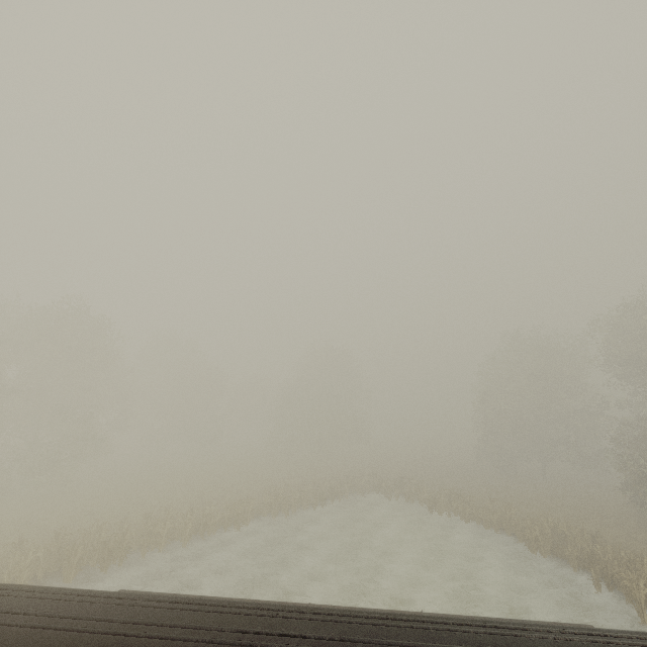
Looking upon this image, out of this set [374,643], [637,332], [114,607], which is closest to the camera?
[374,643]

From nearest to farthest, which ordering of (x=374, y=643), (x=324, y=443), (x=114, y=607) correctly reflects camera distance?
(x=374, y=643)
(x=114, y=607)
(x=324, y=443)

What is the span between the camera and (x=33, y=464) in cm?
2761

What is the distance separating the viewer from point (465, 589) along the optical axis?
16.8 metres

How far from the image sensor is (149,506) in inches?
1011

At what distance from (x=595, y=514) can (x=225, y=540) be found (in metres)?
29.0

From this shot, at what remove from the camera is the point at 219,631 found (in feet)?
14.0

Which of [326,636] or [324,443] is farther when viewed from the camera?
[324,443]

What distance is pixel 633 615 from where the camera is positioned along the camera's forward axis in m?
14.5

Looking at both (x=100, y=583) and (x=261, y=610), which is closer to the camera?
(x=261, y=610)

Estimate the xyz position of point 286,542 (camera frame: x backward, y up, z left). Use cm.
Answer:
(-2119, -1433, 242)

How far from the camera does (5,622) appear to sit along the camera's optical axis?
424 cm

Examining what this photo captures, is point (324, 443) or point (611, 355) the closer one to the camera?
point (611, 355)

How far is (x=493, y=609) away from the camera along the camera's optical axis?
15188mm
